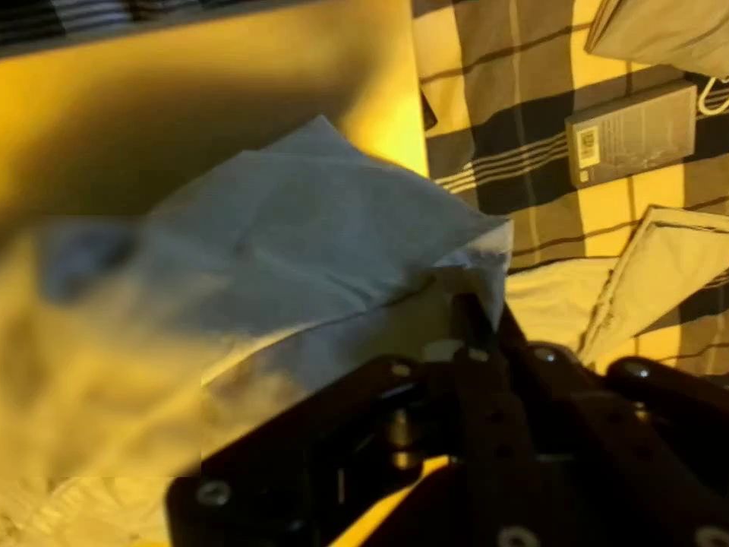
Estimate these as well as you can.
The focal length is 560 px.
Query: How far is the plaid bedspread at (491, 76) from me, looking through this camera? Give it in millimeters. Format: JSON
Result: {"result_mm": 725}
